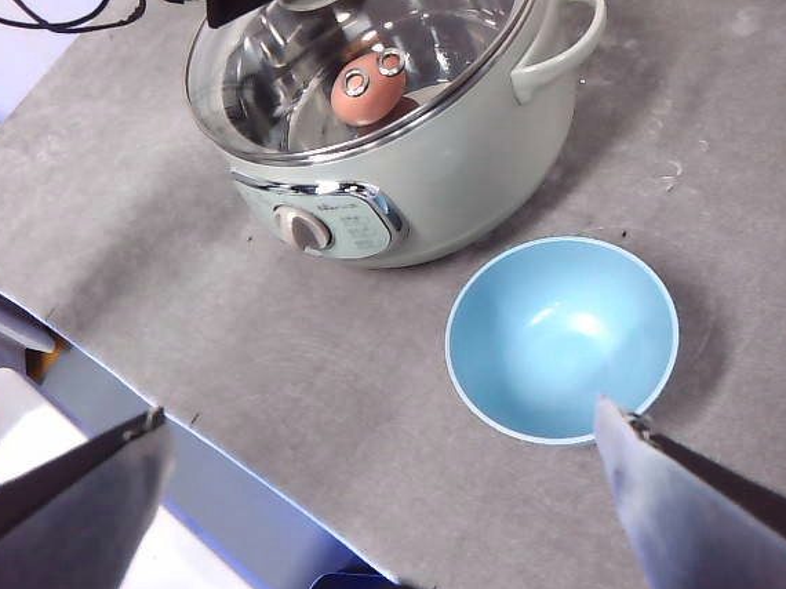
Q: What's the reddish-brown oval egg at x=366, y=95's width?
A: Something like 4.4 centimeters.
Q: How far away does the blue bowl sit from the point where this was shot?
A: That's 37.9 centimeters.
